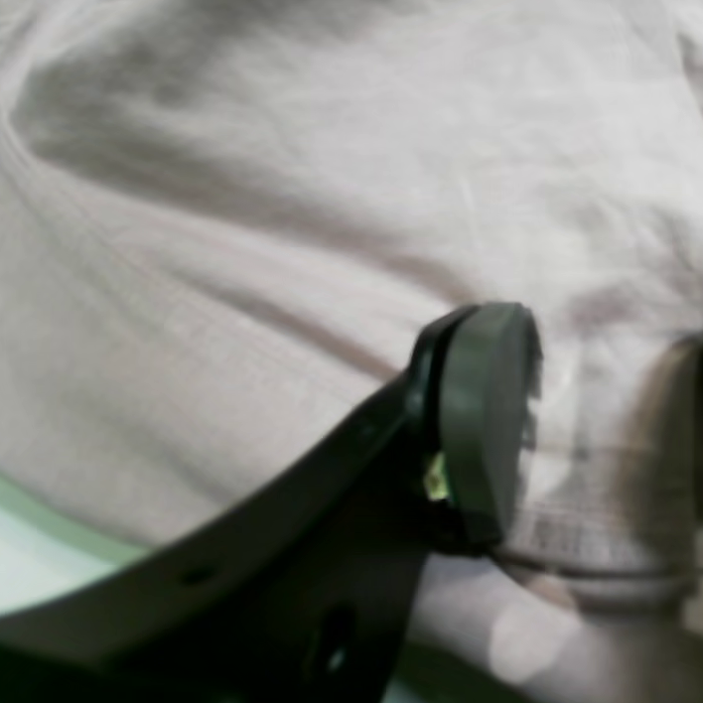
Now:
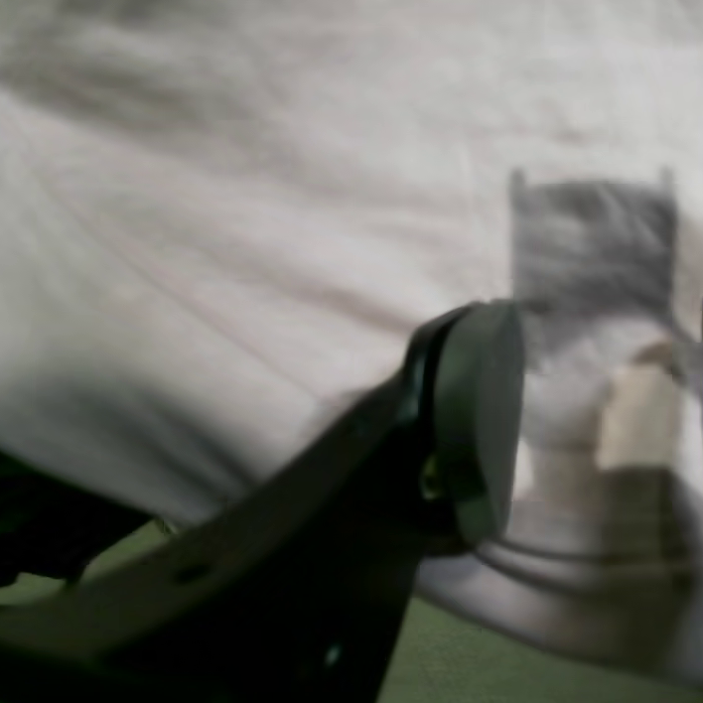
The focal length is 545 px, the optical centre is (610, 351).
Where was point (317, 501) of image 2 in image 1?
on the gripper
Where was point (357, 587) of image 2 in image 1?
on the gripper
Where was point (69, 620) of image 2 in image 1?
on the gripper
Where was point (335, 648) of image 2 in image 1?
on the gripper
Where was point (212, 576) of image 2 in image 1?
on the gripper
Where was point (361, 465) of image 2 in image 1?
on the gripper
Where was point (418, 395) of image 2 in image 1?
on the gripper
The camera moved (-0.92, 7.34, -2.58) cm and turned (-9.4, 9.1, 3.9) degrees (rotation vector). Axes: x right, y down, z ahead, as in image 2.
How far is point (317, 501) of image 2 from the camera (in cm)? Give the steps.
In image 1: it moves with the camera, so can't triangulate
Depth by eye ≈ 6.4 cm
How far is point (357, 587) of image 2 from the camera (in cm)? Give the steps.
In image 1: it moves with the camera, so can't triangulate
Depth by eye ≈ 7.2 cm
